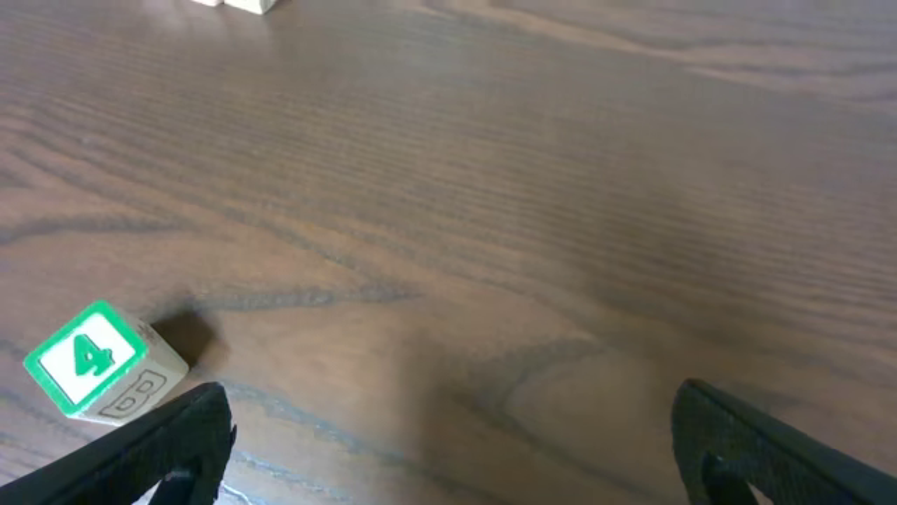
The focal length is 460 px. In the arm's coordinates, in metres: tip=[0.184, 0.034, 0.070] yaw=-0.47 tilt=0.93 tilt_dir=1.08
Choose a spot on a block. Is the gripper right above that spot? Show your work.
Block: pixel (104, 366)
Going straight down, the gripper lands at: (437, 452)
Gap right in the image ≈ -0.111 m
Gap up in the image ≈ 0.021 m
Image right, in the arm's axes = (cos(yaw), sin(yaw)) = (cos(-0.47), sin(-0.47)) = (0.892, -0.453)
Image up, in the arm's axes = (-sin(yaw), cos(yaw)) = (0.453, 0.892)
Move = gap right × image right + gap up × image up = -0.111 × (0.892, -0.453) + 0.021 × (0.453, 0.892) = (-0.089, 0.069) m
Target = tip + move = (0.184, 0.034) + (-0.089, 0.069) = (0.095, 0.103) m
Distance to move = √((-0.089)² + 0.069²) = 0.113 m
Lined up (within 0.02 m)? 0.113 ≥ 0.02, so no
